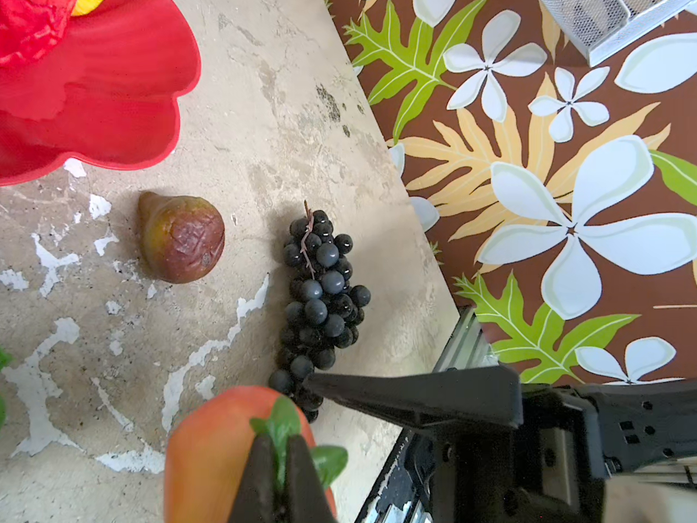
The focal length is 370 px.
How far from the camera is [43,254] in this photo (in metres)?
0.170

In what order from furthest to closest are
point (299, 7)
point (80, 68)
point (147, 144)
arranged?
point (299, 7)
point (80, 68)
point (147, 144)

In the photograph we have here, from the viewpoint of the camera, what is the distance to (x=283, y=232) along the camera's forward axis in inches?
13.70

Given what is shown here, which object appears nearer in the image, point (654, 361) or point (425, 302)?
point (425, 302)

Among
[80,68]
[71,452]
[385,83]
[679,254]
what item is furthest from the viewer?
[385,83]

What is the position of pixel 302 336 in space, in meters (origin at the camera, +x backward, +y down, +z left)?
(-0.289, 0.054, 0.038)

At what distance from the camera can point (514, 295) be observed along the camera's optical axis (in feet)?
2.324

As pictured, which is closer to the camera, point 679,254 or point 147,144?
point 147,144

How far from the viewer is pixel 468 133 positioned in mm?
680

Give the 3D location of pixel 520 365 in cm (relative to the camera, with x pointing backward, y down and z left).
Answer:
(-72.9, 16.8, -29.0)

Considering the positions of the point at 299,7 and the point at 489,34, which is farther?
the point at 489,34

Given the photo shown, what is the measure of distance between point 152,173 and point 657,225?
0.664 meters

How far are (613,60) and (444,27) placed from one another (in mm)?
240

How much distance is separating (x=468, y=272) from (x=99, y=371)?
25.74 inches

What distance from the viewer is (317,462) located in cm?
10.3

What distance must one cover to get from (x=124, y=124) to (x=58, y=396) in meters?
0.147

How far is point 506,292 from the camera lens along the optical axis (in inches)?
28.05

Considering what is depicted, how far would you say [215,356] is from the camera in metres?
0.244

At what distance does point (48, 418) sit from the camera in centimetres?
15.4

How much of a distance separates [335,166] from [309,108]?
78 mm

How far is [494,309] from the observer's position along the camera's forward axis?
28.69 inches

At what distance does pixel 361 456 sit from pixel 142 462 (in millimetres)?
211

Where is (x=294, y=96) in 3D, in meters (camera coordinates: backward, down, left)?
(-0.449, -0.192, 0.069)
